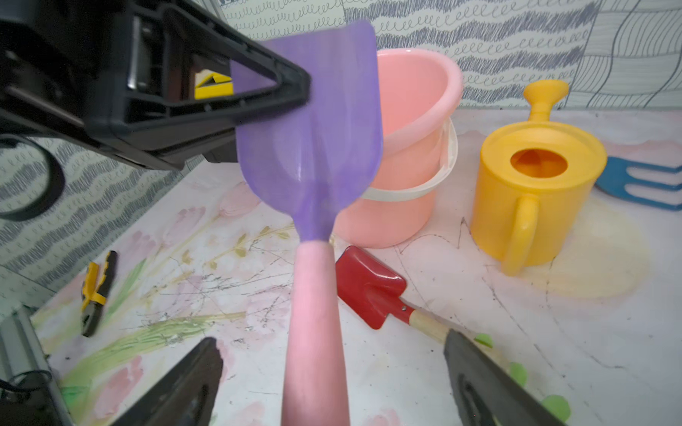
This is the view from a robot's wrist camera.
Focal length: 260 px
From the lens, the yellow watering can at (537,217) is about 22.6cm away.
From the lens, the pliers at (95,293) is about 42.8cm away.
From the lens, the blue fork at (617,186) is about 33.2cm away.
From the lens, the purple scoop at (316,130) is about 12.8cm away.
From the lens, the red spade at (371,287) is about 32.9cm away.
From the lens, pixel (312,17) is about 57.3cm away.
